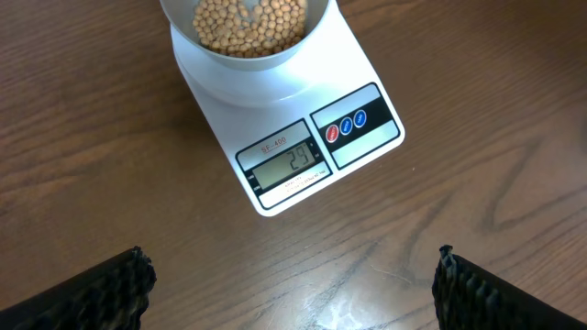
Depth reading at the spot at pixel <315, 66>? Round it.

25 centimetres

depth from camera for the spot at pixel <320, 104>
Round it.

26 centimetres

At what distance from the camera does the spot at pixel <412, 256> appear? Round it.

27 centimetres

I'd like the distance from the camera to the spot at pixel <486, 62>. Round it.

30 centimetres

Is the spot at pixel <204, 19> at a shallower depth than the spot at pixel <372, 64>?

yes

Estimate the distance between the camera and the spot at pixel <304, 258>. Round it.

27 centimetres

